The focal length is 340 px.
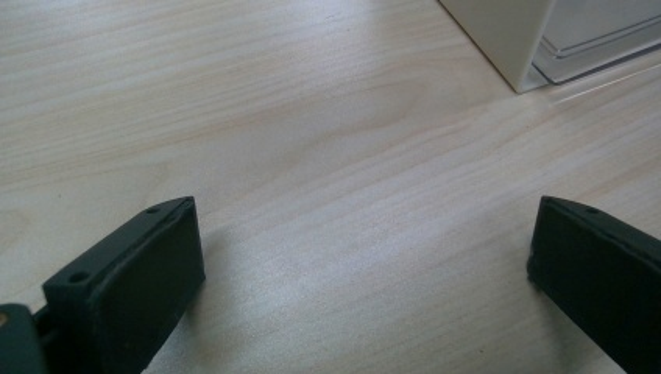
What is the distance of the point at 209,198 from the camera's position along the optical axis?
14.0 centimetres

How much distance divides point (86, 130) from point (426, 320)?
0.170 meters

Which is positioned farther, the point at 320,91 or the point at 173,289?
the point at 320,91

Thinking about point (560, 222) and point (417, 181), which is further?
point (417, 181)

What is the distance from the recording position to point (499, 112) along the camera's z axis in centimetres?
15.9

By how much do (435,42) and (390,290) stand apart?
0.135 meters

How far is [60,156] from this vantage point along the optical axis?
0.152 meters

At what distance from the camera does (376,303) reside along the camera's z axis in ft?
0.391

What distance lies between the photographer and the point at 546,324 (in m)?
0.115

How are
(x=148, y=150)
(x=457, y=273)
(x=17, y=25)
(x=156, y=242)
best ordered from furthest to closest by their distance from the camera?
(x=17, y=25) → (x=148, y=150) → (x=457, y=273) → (x=156, y=242)

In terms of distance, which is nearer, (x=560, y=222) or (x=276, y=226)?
(x=560, y=222)

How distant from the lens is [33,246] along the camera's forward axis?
0.432ft

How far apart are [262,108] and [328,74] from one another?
38 millimetres

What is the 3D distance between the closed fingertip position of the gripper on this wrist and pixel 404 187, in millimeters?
35

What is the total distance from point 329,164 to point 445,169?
0.162ft

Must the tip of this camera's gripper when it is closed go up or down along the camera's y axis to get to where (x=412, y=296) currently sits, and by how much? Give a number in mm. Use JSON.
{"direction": "down", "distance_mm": 32}

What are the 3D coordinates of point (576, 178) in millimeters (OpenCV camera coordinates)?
(104, -4, 142)

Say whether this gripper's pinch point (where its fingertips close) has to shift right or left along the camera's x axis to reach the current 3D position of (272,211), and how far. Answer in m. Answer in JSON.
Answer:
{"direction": "left", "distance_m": 0.033}

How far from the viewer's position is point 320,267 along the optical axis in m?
0.126

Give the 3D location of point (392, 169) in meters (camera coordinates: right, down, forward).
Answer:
(0.026, -0.008, 0.145)

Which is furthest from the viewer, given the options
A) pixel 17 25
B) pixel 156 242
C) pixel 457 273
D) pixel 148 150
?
pixel 17 25

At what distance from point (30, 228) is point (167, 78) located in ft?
0.294

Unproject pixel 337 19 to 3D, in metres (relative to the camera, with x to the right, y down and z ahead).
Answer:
(0.004, -0.096, 0.193)

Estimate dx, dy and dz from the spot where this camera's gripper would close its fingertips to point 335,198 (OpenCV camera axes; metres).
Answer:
(-0.007, -0.003, 0.025)

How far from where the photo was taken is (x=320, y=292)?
12.1cm

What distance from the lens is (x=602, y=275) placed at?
7.2 cm

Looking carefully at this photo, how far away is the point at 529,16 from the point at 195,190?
0.526 feet
